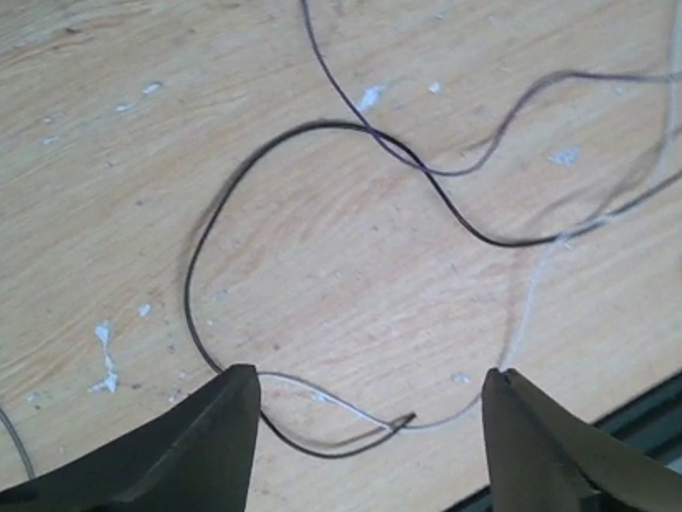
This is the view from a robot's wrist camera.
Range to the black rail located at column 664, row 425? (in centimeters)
approx. 41.4cm
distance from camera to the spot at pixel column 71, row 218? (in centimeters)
approx. 32.3cm
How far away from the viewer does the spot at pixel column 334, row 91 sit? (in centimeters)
approx. 33.2cm
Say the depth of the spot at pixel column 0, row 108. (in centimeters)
approx. 30.7cm
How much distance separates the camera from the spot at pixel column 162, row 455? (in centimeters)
approx. 9.0cm
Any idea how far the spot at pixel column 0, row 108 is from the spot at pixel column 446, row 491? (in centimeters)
approx. 32.3cm
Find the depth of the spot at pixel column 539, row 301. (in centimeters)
approx. 37.8cm
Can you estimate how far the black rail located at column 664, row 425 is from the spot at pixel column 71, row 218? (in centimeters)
approx. 38.3cm
